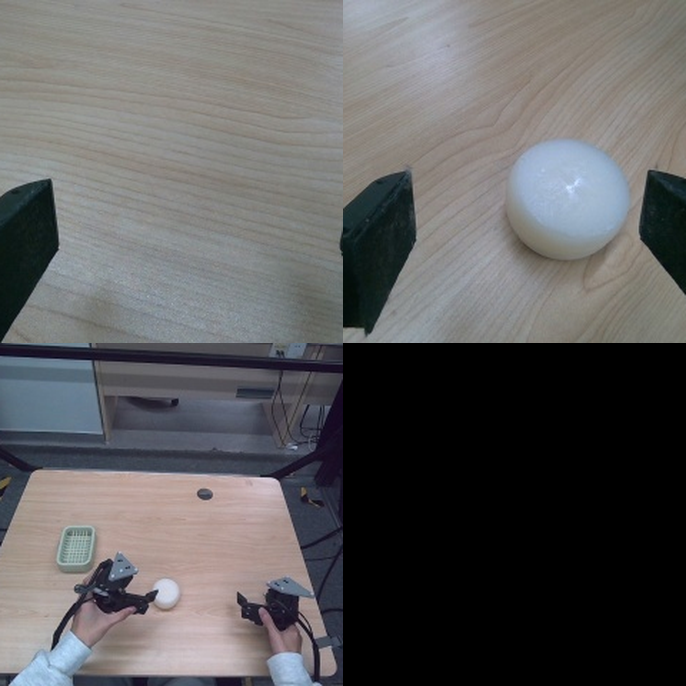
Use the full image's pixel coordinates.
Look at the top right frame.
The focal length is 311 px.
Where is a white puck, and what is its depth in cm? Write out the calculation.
Location: (568, 194)
Edges: (506, 199), (629, 199)
Apparent span = 629 - 506 = 123 px
True span ≈ 6.3 cm
Depth = focal length * true span / apparent span = 311 * 6.3 / 123 = 15.9 cm
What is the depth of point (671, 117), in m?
0.237
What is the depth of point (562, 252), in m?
0.156
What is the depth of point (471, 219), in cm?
18.8
